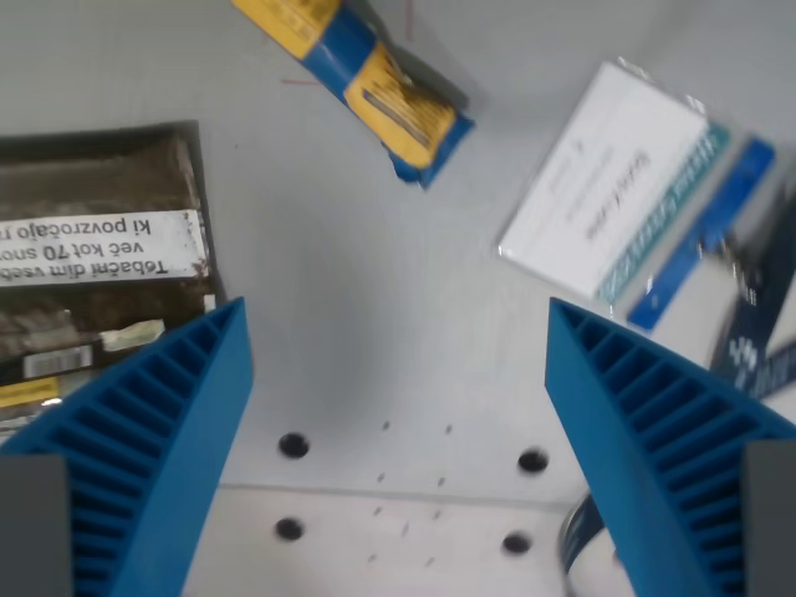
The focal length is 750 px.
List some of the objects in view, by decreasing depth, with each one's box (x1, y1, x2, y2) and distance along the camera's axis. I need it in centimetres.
- dark blue lanyard: [560, 198, 796, 573]; 40.6 cm
- white name badge: [500, 63, 711, 297]; 37.5 cm
- yellow blue snack bar: [233, 0, 473, 188]; 33.4 cm

